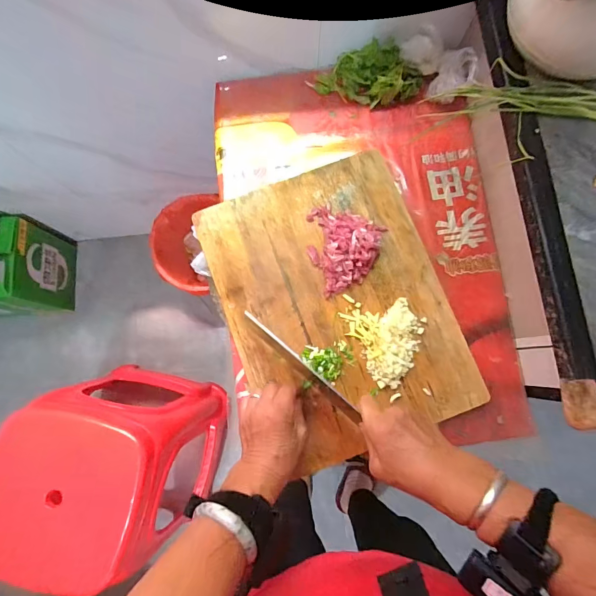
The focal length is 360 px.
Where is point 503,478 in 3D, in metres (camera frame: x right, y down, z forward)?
(0.179, 0.157, 0.317)

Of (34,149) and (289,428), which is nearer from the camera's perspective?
(289,428)

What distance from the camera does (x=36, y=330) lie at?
113.5 centimetres

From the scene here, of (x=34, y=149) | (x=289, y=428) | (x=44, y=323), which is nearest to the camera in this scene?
(x=289, y=428)

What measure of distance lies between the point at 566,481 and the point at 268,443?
184.5cm

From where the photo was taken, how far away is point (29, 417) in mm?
663

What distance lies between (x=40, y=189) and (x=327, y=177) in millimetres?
800

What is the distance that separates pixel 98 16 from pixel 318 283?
64.2 centimetres

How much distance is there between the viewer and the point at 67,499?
650 millimetres

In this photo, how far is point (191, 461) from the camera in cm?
110.9

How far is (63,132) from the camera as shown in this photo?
2.655 ft

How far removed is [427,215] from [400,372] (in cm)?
24.0

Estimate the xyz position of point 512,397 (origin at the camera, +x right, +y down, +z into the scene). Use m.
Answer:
(0.295, 0.137, 0.501)

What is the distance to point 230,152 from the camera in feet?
1.848

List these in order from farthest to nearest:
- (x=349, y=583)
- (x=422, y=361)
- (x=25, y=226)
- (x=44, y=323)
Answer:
1. (x=44, y=323)
2. (x=25, y=226)
3. (x=422, y=361)
4. (x=349, y=583)

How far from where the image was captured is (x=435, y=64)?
0.556 metres

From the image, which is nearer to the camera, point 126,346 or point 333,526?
point 333,526

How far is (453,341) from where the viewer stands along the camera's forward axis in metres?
0.496

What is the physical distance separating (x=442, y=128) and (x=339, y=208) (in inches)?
8.23

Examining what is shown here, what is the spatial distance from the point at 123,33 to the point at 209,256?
52.4 centimetres

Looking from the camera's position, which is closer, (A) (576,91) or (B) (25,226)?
(A) (576,91)

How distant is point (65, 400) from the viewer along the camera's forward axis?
74.2cm

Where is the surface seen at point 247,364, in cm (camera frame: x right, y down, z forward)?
(-6.9, 9.2, 50.1)
